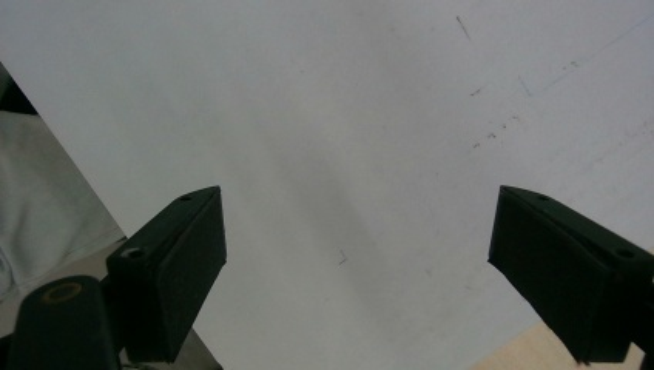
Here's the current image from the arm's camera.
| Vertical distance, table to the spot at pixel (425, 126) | 0.000 meters |
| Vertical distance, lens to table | 0.202 meters |
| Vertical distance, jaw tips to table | 0.090 meters |
